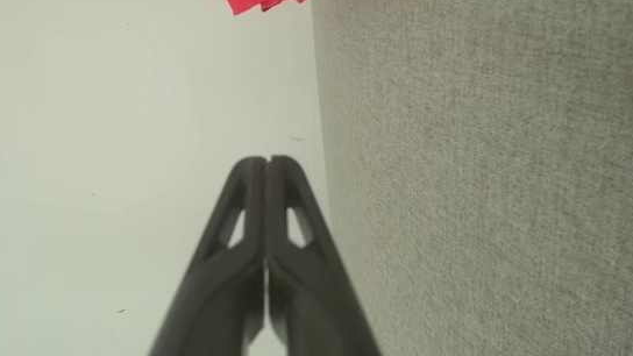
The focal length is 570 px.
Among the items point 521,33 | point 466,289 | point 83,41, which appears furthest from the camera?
point 83,41

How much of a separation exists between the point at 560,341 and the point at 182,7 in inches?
18.75

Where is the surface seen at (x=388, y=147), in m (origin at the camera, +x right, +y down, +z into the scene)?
(0.036, -0.016, 0.295)

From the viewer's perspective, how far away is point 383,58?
11.48 inches

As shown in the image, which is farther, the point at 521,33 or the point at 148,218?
the point at 148,218

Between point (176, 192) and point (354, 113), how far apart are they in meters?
0.330

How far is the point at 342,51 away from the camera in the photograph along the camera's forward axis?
1.166 feet

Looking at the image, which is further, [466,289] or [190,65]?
[190,65]

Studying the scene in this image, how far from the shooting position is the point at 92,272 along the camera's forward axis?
0.624 meters

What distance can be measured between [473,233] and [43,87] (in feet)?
1.555

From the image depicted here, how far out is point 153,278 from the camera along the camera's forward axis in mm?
644

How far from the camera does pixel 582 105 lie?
167mm

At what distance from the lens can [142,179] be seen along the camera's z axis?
60.2 cm

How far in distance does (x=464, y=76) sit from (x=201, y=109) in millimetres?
413

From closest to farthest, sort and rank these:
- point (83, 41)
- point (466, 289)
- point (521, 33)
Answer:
point (521, 33) < point (466, 289) < point (83, 41)

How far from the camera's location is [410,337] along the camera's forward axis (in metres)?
0.298

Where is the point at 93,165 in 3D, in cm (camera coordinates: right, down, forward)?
(-23.5, -1.3, 58.4)

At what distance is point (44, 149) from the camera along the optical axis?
56.6 cm

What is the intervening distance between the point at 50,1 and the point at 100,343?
38.7 cm

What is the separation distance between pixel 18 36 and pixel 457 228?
0.476 metres

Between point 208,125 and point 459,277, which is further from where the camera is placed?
point 208,125

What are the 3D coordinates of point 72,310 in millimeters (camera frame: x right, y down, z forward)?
(-278, 150, 634)

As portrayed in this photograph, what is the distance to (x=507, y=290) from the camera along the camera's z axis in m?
0.209
